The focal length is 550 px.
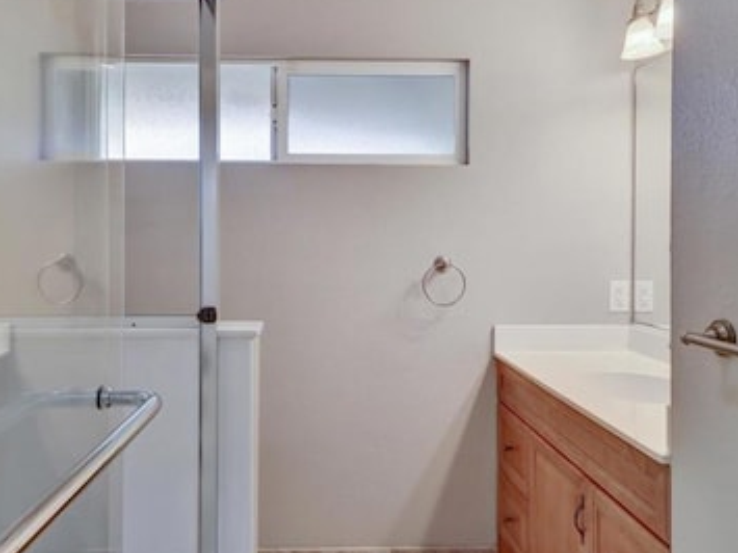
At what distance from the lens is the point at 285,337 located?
231 cm

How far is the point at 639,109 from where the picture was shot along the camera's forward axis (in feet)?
7.57

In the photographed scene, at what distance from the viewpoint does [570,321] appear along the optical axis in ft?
7.75

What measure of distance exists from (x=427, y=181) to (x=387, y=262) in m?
0.38

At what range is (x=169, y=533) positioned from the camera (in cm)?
149

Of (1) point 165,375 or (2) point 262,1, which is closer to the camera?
(1) point 165,375

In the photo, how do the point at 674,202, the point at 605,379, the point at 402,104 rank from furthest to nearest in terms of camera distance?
the point at 402,104 → the point at 605,379 → the point at 674,202

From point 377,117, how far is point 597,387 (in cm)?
138

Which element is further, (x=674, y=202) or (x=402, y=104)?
(x=402, y=104)

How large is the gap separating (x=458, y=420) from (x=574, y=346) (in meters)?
0.58

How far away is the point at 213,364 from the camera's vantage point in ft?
4.99

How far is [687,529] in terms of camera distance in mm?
1121

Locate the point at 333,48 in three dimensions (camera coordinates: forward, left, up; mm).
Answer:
(2273, 150, 954)

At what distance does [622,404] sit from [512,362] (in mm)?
615

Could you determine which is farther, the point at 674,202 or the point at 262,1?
the point at 262,1

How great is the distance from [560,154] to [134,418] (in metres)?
2.00

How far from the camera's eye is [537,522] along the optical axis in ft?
6.34

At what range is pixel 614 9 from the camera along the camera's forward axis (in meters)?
2.31

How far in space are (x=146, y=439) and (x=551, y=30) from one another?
2175mm

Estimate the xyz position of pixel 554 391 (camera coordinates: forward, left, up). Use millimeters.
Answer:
(1719, -566, -351)

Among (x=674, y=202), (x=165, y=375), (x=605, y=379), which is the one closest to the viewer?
(x=674, y=202)

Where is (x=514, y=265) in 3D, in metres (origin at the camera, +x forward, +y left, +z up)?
(2.35, -0.61, 0.05)

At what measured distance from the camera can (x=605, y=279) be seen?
2368 millimetres
